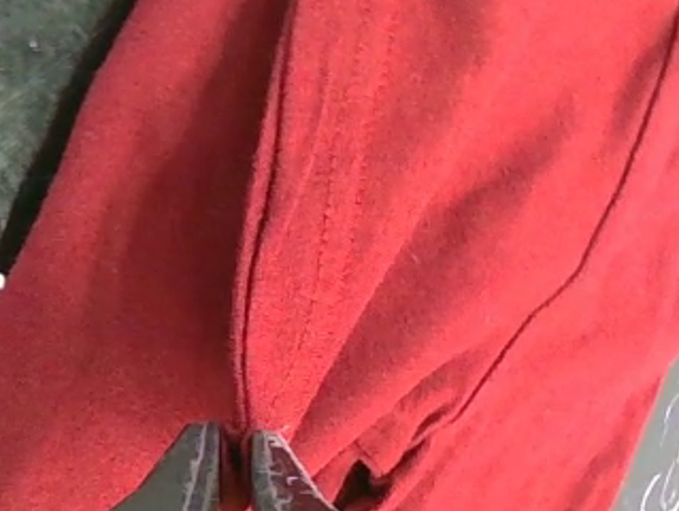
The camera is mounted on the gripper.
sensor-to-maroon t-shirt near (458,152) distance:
207 millimeters
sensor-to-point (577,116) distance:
243 millimeters
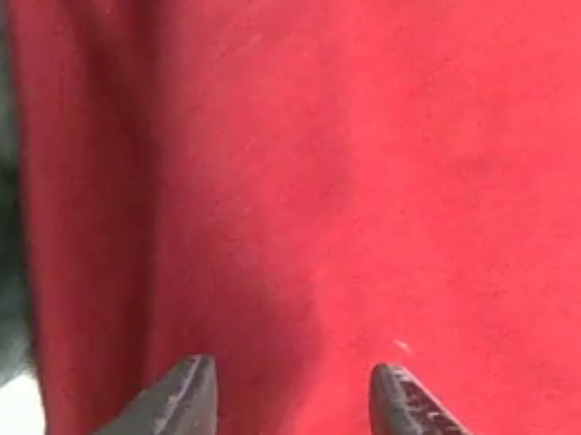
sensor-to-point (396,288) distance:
192 millimeters
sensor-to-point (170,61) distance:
163 millimeters
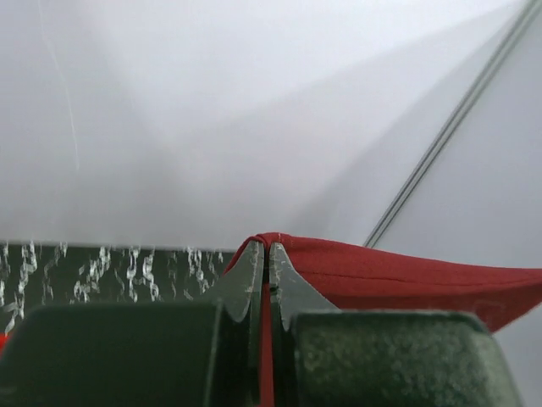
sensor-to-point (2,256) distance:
745 millimeters
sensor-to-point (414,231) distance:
1086 millimeters
